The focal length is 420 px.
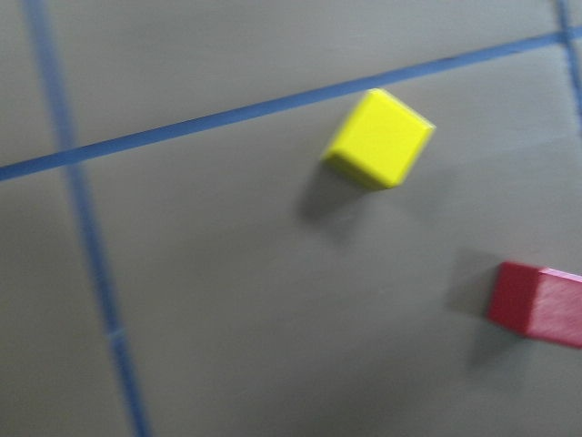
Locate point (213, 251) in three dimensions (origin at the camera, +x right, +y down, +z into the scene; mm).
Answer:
(-59, 23, 319)

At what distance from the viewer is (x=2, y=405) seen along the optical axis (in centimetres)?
30.4

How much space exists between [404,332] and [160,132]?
0.797ft

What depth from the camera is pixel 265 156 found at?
322 mm

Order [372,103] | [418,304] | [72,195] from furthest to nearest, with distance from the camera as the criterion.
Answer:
[418,304] → [72,195] → [372,103]

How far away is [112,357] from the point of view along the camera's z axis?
312 mm

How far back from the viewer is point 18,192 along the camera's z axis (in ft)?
0.996

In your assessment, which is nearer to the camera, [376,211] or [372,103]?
[372,103]

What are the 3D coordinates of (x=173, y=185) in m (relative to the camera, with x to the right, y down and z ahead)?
(-0.088, -0.027, 0.315)

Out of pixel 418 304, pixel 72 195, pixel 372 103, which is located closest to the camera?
pixel 372 103

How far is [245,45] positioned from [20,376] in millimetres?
294

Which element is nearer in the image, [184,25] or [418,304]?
[184,25]

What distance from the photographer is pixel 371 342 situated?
0.333m

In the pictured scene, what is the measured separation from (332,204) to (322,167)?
29mm

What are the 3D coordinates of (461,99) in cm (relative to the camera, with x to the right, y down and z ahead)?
(13.6, -9.7, 33.7)

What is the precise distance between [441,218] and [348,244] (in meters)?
0.078

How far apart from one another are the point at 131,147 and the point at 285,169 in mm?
115

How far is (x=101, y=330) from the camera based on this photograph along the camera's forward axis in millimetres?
311

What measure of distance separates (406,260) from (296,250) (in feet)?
0.287

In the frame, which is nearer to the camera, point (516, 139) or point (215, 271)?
point (215, 271)

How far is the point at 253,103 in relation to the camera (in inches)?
12.60

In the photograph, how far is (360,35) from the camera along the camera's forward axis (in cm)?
32.8

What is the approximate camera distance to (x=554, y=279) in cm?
30.0
